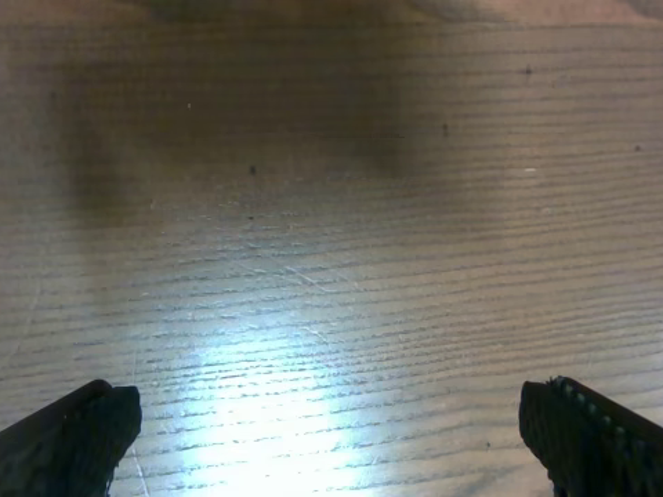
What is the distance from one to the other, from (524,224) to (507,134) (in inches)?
1.38

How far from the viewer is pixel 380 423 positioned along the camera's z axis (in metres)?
0.17

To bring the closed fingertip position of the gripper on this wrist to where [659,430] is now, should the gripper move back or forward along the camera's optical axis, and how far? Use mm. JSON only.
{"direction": "back", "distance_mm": 27}

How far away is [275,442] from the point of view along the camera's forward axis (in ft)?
0.54

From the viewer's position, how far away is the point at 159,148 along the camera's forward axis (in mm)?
139

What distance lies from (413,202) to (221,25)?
85 millimetres

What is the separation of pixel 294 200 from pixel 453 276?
67 millimetres

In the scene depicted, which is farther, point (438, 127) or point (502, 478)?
point (502, 478)

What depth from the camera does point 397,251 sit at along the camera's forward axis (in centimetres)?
16.3

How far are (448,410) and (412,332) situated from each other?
3.9 cm

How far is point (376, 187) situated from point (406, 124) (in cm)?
2.4

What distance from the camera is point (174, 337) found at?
150 mm

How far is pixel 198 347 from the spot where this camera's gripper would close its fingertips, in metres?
0.07

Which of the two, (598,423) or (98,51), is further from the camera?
(98,51)

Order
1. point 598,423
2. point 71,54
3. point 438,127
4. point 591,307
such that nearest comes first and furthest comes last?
point 598,423 → point 71,54 → point 438,127 → point 591,307

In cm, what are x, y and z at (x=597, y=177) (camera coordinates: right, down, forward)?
(10.6, -2.8, 17.7)

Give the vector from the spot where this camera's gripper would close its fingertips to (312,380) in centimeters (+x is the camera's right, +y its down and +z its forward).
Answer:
(-0.6, 1.5, 6.9)

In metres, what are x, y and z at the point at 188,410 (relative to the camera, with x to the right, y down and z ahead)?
(-0.050, 0.057, 0.156)

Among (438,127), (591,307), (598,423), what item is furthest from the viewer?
(591,307)

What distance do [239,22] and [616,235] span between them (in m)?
0.17

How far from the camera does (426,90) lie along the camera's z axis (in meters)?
0.15

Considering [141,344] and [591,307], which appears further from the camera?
[591,307]

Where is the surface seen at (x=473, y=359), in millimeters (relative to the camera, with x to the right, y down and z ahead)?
(57, 45, 179)

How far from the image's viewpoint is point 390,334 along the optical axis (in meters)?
0.17

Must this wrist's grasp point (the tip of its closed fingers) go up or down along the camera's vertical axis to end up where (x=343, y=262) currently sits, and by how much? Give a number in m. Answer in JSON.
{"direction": "up", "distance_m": 0.029}

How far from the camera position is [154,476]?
15.7 cm

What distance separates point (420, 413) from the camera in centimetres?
17.8
